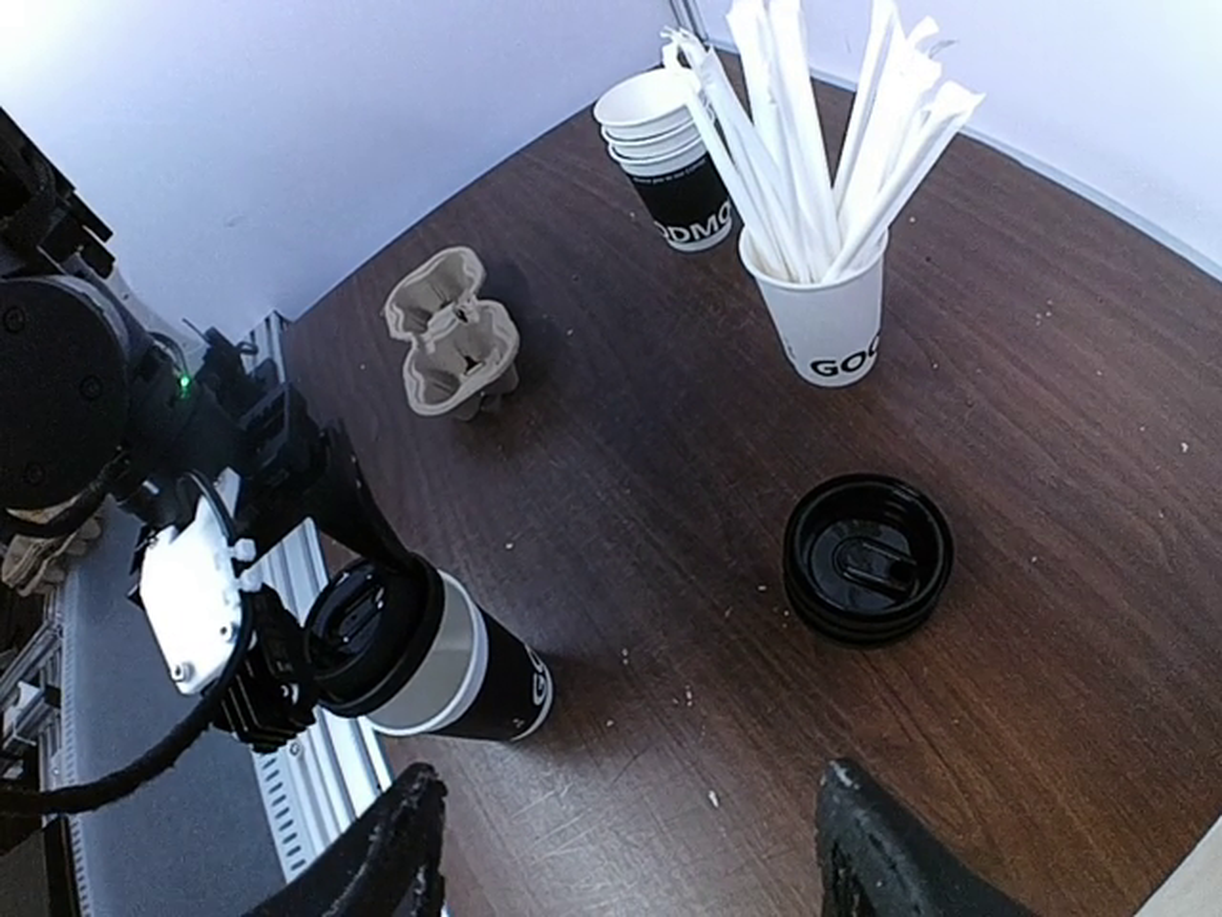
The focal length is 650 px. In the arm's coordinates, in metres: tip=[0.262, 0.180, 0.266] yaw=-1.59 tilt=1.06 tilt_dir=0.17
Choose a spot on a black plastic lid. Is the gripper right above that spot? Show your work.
Black plastic lid: pixel (867, 539)
Going straight down, the gripper lands at: (797, 825)
Offset right in the picture ≈ 0.058 m
Offset up in the picture ≈ 0.142 m
Picture right, in the arm's axes = (cos(yaw), sin(yaw)) = (cos(-1.59), sin(-1.59)) = (-0.019, -1.000)
Picture up, in the arm's axes = (-sin(yaw), cos(yaw)) = (1.000, -0.019)
Move = offset right × picture right + offset up × picture up = 0.058 × (-0.019, -1.000) + 0.142 × (1.000, -0.019) = (0.141, -0.061) m
Target = tip + move = (0.262, 0.180) + (0.141, -0.061) = (0.403, 0.119) m
Length of the move = √(0.141² + (-0.061)²) = 0.154 m
Lined up (within 0.02 m)? 0.154 ≥ 0.02, so no
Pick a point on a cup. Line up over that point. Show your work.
Cup: pixel (829, 323)
Going straight down, the gripper lands at: (797, 825)
Offset right in the picture ≈ 0.065 m
Offset up in the picture ≈ 0.259 m
Picture right, in the arm's axes = (cos(yaw), sin(yaw)) = (cos(-1.59), sin(-1.59)) = (-0.019, -1.000)
Picture up, in the arm's axes = (-sin(yaw), cos(yaw)) = (1.000, -0.019)
Move = offset right × picture right + offset up × picture up = 0.065 × (-0.019, -1.000) + 0.259 × (1.000, -0.019) = (0.258, -0.070) m
Target = tip + move = (0.262, 0.180) + (0.258, -0.070) = (0.520, 0.110) m
Length of the move = √(0.258² + (-0.070)²) = 0.267 m
Lined up already (within 0.02 m)? 0.267 ≥ 0.02, so no
